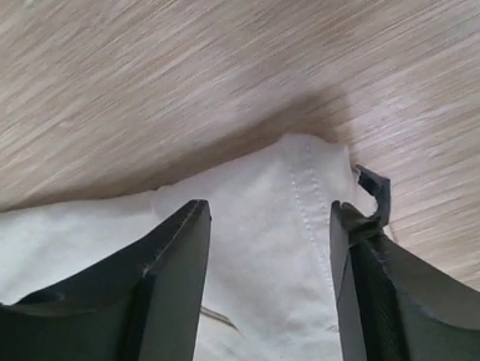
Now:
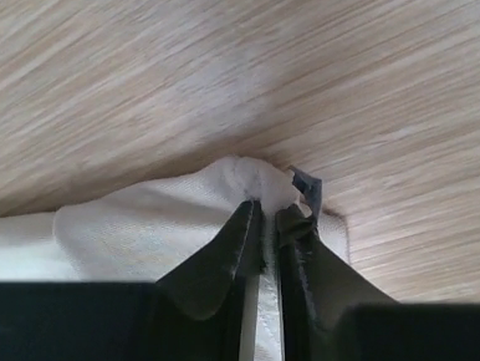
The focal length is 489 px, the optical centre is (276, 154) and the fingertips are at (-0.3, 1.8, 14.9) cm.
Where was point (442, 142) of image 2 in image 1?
[471, 117]
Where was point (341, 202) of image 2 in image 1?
[393, 172]
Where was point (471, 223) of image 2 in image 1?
out of view
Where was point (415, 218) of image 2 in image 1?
[452, 184]
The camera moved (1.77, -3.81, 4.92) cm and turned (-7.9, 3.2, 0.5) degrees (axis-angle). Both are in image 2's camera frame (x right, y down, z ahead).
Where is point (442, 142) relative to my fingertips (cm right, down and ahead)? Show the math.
In image 1: (471, 117)
Lens distortion: small
Without the rotation = (471, 117) rotated by (7.9, -3.2, -0.5) degrees = (443, 48)
Disparity in y = 48 − 142 = -94 px
Pixels from centre = 48 − 154 = -106 px
Depth = (focal length × move down − pixels from centre × move ahead) ÷ disparity = (489 × (-3.81) − (-106) × 4.92) ÷ (-94) = (-1863.09 − (-521.52)) ÷ (-94) = -1341.57 ÷ (-94) = 14.3 cm
Right of the camera = (x − centre x) × depth ÷ focal length = (442 − 276) × 14.3 ÷ 489 = 4.9 cm
Down from the camera = (y − centre y) × depth ÷ focal length = (142 − 154) × 14.3 ÷ 489 = -0.4 cm
From the fingertips = (right, down, depth) − fingertips = (4.9, -0.4, 14.3) − (-0.3, 1.8, 14.9) = (5.2, -2.2, -0.6) cm
Would closing now pinch that exact spot? no
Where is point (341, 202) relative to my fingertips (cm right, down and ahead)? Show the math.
In image 1: (393, 172)
Lens distortion: small
Without the rotation = (393, 172) rotated by (7.9, -3.2, -0.5) degrees = (365, 104)
Disparity in y = 104 − 202 = -98 px
Pixels from centre = 104 − 154 = -50 px
Depth = (focal length × move down − pixels from centre × move ahead) ÷ disparity = (489 × (-3.81) − (-50) × 4.92) ÷ (-98) = (-1863.09 − (-246)) ÷ (-98) = -1617.09 ÷ (-98) = 16.5 cm
Right of the camera = (x − centre x) × depth ÷ focal length = (341 − 276) × 16.5 ÷ 489 = 2.2 cm
Down from the camera = (y − centre y) × depth ÷ focal length = (202 − 154) × 16.5 ÷ 489 = 1.6 cm
From the fingertips = (right, down, depth) − fingertips = (2.2, 1.6, 16.5) − (-0.3, 1.8, 14.9) = (2.5, -0.2, 1.6) cm
Would closing now pinch that exact spot? maybe
